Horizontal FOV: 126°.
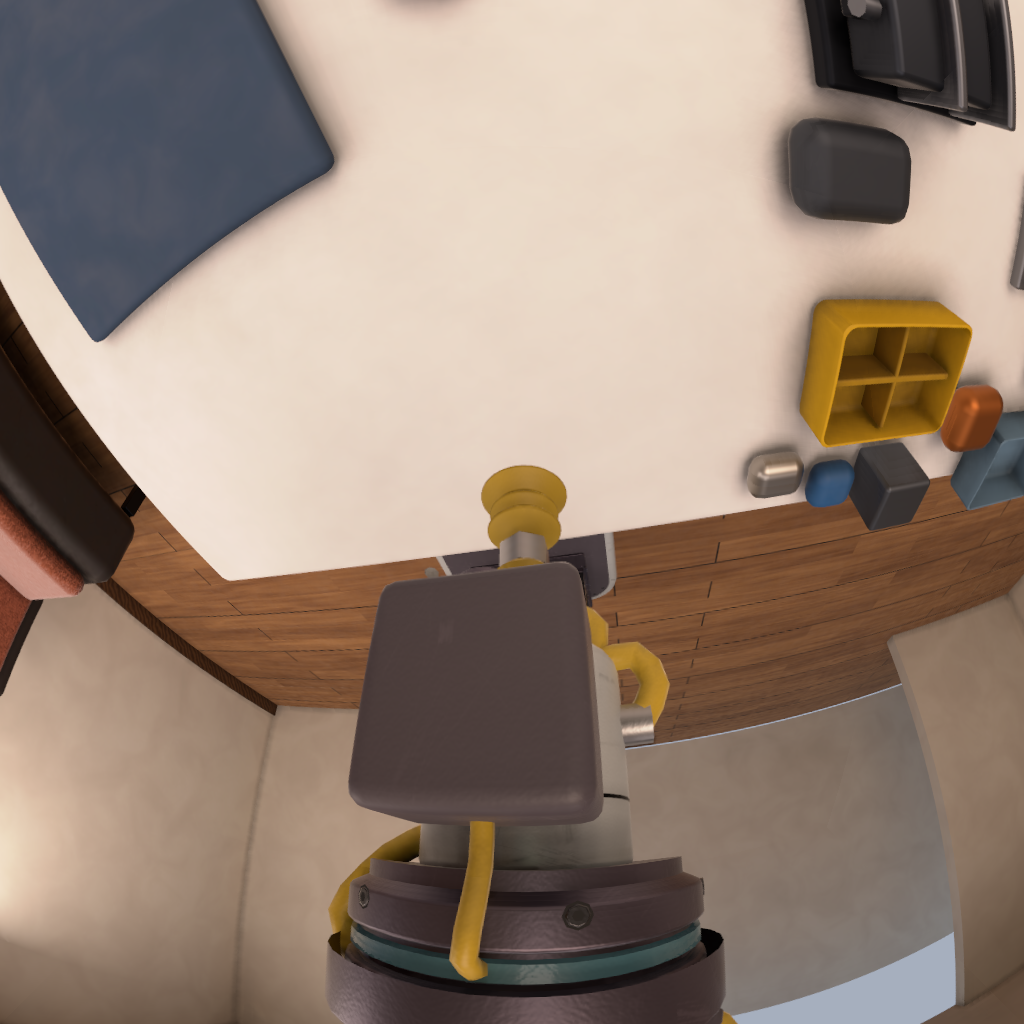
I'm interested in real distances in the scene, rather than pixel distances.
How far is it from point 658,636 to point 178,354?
2.191m

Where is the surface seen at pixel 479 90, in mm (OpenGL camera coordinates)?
(-16, 213, -167)

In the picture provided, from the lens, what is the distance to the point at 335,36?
0.136m

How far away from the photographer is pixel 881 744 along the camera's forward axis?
9.866ft

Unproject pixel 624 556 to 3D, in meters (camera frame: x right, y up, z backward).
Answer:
(0.406, -0.161, -1.645)

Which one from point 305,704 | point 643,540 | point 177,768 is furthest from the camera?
point 305,704

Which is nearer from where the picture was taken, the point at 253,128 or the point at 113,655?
the point at 253,128

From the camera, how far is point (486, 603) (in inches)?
2.53

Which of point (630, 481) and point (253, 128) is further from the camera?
point (630, 481)

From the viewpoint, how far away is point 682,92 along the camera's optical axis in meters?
0.160

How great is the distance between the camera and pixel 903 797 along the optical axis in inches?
101.82

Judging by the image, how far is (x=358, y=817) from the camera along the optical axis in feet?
7.957

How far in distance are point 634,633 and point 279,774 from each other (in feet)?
8.801

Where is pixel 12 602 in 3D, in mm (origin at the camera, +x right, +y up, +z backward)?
(-1882, -341, -999)

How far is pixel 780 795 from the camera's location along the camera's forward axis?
10.082ft

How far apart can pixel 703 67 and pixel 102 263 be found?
0.381 m

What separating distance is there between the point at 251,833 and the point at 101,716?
1467mm

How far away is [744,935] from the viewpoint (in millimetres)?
2318

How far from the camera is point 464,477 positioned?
1.199 feet

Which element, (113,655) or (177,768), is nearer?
(113,655)

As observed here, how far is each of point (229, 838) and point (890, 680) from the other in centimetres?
552.2

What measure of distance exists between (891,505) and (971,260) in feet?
0.715

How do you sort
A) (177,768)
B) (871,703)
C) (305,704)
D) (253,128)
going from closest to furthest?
(253,128), (177,768), (305,704), (871,703)
